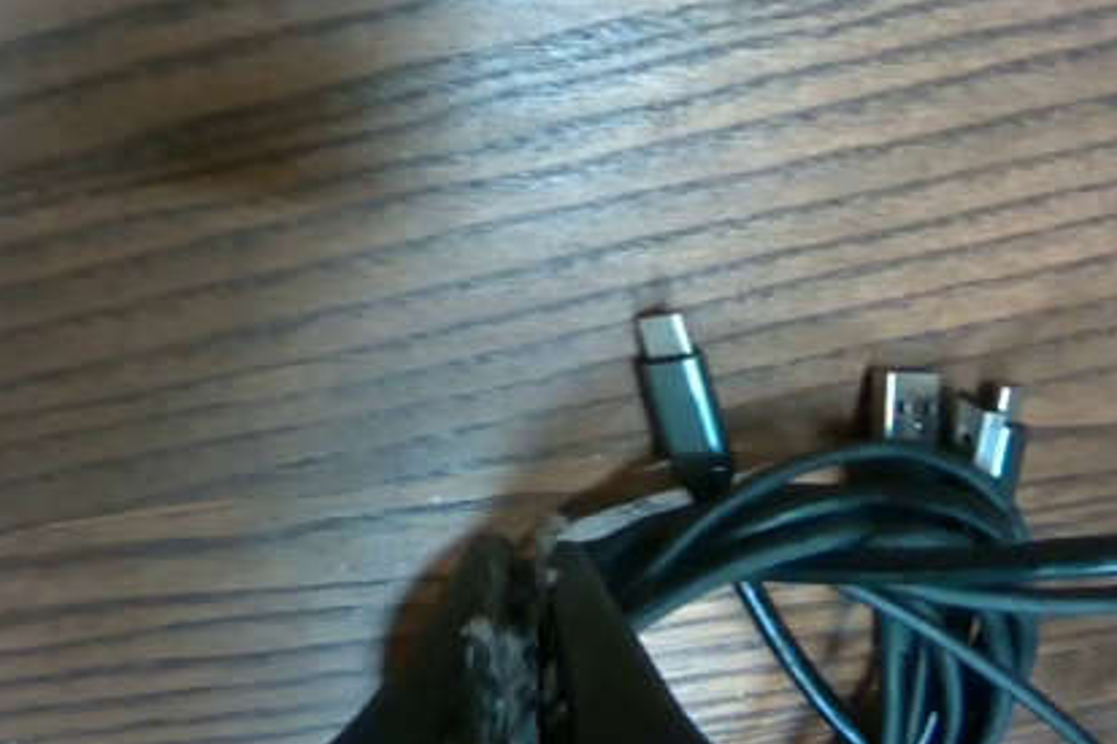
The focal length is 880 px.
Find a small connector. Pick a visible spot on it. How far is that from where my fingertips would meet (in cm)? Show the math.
Where the fingertips would meet: pixel (530, 581), depth ≈ 9.5 cm
Small connector: pixel (677, 385), depth ≈ 14.6 cm
Ahead = object depth − fingertip depth = 14.6 − 9.5 = 5.1 cm
Right of the fingertips ≈ 2.4 cm
Down from the fingertips ≈ -1.5 cm
Distance = √(ahead² + right² + down²) = √(5.1² + 2.4² + (-1.5)²) = 5.8 cm
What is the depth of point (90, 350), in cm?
13.3
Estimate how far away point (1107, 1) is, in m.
0.151
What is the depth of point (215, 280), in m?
0.134
